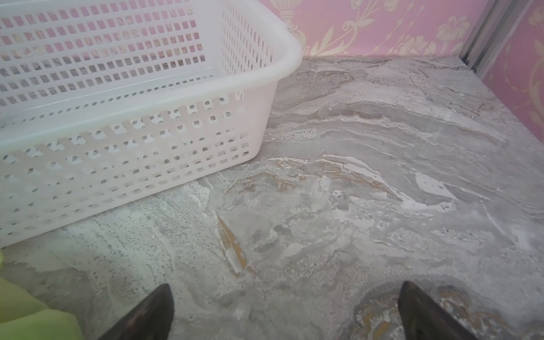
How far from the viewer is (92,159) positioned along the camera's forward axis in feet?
0.51

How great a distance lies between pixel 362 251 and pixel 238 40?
0.24 meters

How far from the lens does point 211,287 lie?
0.17 m

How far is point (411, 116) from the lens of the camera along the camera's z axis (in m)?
0.27

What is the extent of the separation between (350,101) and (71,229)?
1.031 ft

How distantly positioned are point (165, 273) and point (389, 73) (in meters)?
0.36

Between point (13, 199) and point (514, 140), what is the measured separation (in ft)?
1.45

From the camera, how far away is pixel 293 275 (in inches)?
6.58

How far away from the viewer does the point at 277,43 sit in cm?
17.3

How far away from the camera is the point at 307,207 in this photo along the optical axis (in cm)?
20.1

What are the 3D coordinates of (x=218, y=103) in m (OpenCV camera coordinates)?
(-0.035, -0.042, 0.154)

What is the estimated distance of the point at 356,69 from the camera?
0.34m

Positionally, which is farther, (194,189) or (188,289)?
(194,189)

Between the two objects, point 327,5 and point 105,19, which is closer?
point 105,19

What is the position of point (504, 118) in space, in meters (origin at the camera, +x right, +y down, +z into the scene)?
(0.279, -0.058, 0.257)

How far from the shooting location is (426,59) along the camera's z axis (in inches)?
13.76

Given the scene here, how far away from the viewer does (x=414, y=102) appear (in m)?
0.28

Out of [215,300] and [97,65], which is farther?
[97,65]

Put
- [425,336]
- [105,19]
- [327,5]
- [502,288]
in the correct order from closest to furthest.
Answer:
[425,336] → [502,288] → [105,19] → [327,5]

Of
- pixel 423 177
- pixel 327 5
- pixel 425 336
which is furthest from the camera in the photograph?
pixel 327 5

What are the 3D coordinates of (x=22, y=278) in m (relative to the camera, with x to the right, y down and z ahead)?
(-0.183, 0.074, 0.181)

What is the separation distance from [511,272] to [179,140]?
0.26 metres

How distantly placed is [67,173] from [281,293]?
161 millimetres
